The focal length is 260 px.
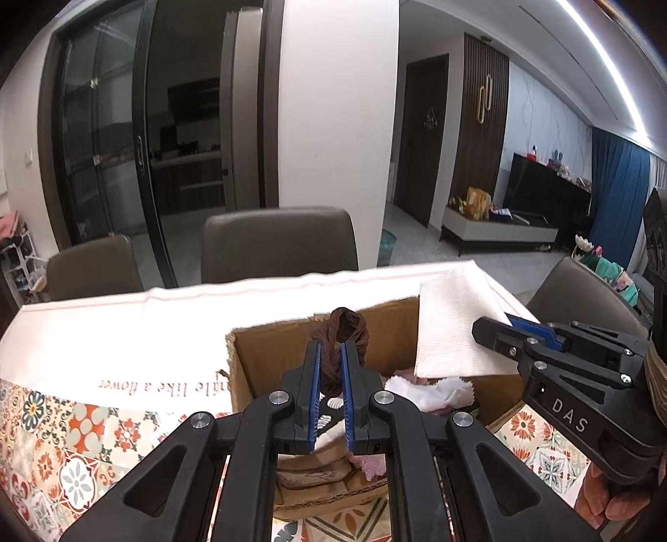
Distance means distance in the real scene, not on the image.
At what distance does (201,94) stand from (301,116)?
2.441m

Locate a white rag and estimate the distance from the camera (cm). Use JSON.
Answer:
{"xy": [430, 392], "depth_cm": 20.7}

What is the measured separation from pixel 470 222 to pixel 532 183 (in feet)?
4.414

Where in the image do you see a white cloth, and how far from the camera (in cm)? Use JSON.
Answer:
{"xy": [125, 329], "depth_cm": 37.0}

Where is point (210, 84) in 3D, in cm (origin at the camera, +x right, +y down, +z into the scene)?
(-145.3, -241.4, 214.6)

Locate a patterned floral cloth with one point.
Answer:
[75,450]

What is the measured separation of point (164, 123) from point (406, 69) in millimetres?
3272

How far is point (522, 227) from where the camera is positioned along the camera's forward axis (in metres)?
2.193

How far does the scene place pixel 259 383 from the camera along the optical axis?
24.0 centimetres

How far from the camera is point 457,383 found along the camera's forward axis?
20.2 centimetres

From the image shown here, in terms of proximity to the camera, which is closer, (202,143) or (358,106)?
(358,106)

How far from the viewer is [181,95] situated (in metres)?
2.126

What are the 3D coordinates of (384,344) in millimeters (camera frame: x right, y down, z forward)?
(57, 65, 267)

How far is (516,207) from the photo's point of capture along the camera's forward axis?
7.767 ft

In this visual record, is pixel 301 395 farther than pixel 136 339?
No

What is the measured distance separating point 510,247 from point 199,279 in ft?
10.203

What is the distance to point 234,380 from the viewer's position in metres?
0.161

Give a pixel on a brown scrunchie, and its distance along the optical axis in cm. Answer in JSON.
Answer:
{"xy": [344, 334], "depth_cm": 13.7}

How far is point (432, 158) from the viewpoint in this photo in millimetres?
2463

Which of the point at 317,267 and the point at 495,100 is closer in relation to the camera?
the point at 317,267

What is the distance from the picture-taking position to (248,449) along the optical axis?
0.053 m

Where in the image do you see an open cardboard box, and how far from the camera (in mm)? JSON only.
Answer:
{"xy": [267, 355], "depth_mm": 221}
